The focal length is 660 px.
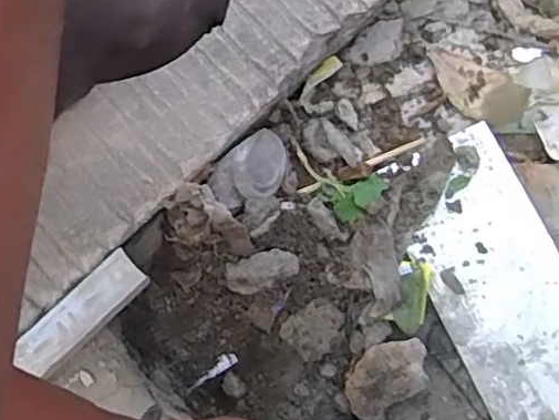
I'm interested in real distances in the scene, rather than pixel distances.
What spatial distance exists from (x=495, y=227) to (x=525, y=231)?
0.081ft

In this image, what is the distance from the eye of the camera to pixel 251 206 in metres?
0.520

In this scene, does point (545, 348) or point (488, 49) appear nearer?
point (545, 348)

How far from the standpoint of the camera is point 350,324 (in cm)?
53.6

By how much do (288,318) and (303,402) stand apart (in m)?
0.068

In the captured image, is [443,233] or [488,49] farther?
[488,49]

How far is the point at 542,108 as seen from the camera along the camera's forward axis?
591 mm

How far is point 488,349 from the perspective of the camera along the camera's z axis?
1.752 ft

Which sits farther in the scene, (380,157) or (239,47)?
(380,157)

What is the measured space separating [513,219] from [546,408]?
15.0cm

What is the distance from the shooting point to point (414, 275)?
54.1cm

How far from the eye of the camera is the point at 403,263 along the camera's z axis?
541 mm

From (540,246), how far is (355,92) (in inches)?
8.05

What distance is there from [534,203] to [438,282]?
10.5 centimetres

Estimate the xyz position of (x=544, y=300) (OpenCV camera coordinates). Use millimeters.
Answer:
(212, 73, 537)

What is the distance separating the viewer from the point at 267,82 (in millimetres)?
516

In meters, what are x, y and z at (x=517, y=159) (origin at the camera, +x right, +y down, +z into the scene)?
(0.209, -0.045, 0.588)

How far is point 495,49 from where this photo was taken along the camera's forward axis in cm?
63.7

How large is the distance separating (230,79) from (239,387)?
9.74 inches

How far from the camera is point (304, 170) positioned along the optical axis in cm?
55.9

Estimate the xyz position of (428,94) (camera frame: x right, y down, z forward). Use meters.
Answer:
(0.137, -0.106, 0.609)
